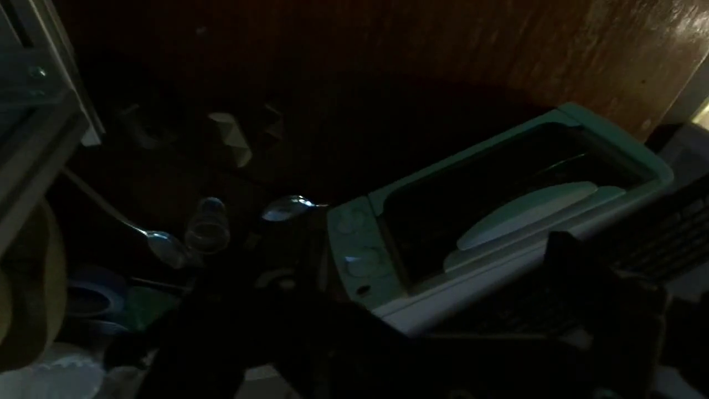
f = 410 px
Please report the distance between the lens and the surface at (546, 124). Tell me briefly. The depth of the surface at (546, 124) is 21.2 inches.
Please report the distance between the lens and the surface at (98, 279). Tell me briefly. The depth of the surface at (98, 279) is 20.7 inches.
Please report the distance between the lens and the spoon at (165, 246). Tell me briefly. The depth of the spoon at (165, 246) is 21.2 inches.
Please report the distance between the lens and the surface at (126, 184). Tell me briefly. The depth of the surface at (126, 184) is 19.3 inches.
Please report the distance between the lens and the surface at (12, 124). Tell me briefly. The depth of the surface at (12, 124) is 12.8 inches.
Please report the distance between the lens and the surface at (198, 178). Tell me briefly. The depth of the surface at (198, 178) is 20.0 inches.
